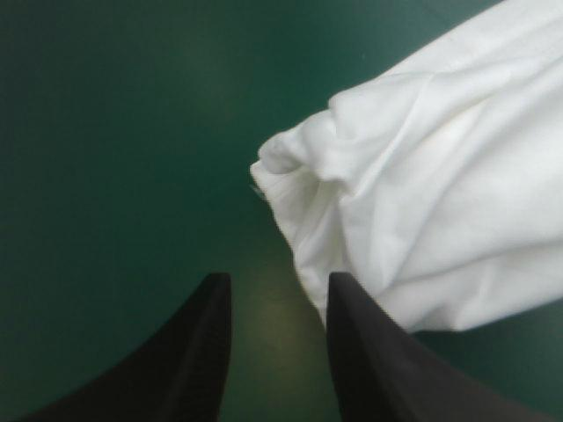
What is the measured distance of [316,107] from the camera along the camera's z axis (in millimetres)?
224

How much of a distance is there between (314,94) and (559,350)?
0.16 metres

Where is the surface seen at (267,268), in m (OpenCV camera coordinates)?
(-0.005, 0.043, 0.233)

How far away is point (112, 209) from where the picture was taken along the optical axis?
0.894 feet

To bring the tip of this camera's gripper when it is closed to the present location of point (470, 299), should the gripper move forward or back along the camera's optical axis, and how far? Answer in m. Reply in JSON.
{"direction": "forward", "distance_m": 0.058}

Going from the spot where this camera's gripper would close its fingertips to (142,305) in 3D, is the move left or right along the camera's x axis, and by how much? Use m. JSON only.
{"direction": "left", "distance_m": 0.083}

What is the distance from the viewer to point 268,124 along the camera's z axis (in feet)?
0.77

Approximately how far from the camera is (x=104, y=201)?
0.28 meters

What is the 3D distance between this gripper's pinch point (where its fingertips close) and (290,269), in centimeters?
10.8

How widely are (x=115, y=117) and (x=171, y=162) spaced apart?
50 mm

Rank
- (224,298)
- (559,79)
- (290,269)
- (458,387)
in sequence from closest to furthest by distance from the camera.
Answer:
(458,387)
(224,298)
(559,79)
(290,269)

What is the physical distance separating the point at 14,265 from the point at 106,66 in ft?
0.50

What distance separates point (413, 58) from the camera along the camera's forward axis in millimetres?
201

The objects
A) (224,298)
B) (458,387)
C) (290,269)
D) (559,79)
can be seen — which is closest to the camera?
(458,387)

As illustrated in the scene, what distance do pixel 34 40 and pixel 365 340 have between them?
312mm

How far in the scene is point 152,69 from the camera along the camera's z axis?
263 millimetres

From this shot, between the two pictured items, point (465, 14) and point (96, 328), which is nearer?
point (465, 14)

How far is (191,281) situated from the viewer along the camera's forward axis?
0.822 feet

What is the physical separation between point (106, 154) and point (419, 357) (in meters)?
0.24

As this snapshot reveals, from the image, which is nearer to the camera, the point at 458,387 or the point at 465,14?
the point at 458,387

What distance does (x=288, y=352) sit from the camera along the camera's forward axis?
228mm

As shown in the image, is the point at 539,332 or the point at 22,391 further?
the point at 22,391

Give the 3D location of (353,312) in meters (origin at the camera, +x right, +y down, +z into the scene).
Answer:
(0.016, 0.026, 0.093)

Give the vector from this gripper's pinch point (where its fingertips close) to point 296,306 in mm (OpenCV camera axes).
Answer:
(8, 30, 107)

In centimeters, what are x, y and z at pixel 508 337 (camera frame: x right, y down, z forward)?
(10.0, 6.5, 19.1)

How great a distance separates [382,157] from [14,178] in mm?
261

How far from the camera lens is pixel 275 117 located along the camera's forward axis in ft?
0.76
